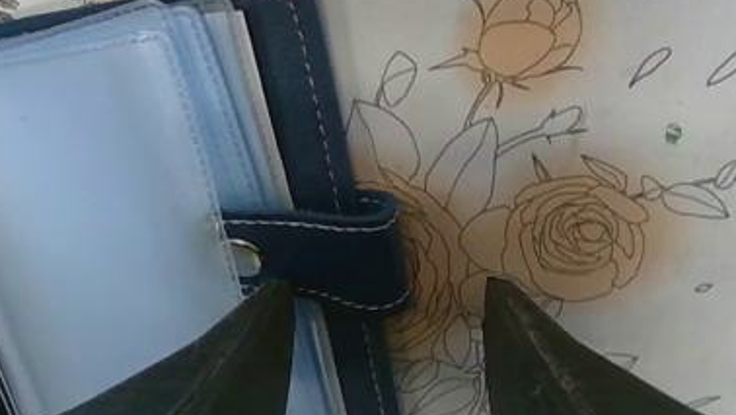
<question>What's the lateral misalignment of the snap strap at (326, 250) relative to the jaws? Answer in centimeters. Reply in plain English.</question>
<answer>Looks like 1.1 centimetres left.</answer>
